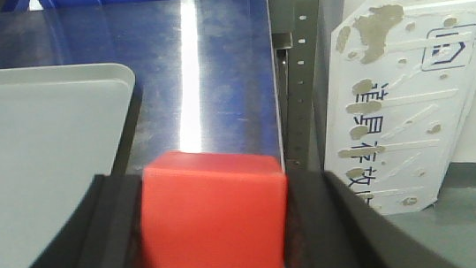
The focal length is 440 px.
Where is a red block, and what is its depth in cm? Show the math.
Position in the image: (214, 226)
Edge pixels: (141, 230), (284, 236)
Size in the image = √((284 − 141)² + (236 − 230)²) = 143 px
True size ≈ 3.2 cm
Depth = focal length × true size / size in the image = 440 × 3.2 / 143 = 9.8 cm
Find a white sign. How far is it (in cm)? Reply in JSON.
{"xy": [397, 100], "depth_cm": 95.5}
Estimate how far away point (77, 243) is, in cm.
8.5
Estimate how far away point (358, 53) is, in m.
0.870
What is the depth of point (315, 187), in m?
0.106
